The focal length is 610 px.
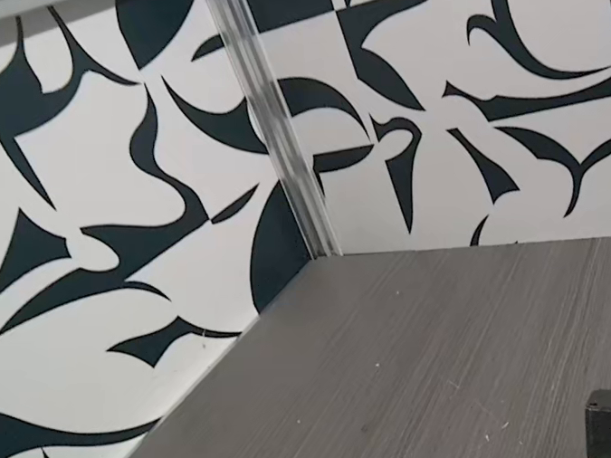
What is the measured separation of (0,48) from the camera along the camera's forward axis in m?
0.638

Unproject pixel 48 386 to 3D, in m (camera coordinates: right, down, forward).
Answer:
(-0.238, 0.144, 0.630)

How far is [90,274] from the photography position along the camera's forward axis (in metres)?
0.678

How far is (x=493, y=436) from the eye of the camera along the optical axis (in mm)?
455

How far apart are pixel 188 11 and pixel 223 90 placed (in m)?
0.098

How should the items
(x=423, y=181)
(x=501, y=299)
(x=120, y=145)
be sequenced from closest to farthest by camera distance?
(x=501, y=299) → (x=120, y=145) → (x=423, y=181)

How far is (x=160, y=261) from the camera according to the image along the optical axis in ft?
2.436

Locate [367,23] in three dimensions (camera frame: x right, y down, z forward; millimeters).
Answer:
(84, -238, 765)

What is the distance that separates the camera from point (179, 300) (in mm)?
757

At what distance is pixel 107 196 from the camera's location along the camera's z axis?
2.301 feet

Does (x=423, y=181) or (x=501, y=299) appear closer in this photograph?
(x=501, y=299)

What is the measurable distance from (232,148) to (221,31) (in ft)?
0.483

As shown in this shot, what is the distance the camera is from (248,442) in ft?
1.921

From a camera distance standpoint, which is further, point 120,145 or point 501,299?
point 120,145

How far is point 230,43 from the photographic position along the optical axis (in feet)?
2.829

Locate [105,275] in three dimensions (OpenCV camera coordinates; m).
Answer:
(-0.203, 0.048, 0.690)

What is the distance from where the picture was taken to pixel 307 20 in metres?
0.810

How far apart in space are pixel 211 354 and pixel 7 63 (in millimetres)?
363

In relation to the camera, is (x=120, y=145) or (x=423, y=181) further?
(x=423, y=181)

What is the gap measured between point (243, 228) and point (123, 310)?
0.204 meters

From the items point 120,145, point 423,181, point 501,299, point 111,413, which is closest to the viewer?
point 501,299

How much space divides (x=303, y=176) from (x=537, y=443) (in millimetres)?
562

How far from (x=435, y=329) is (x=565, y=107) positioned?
29.0cm
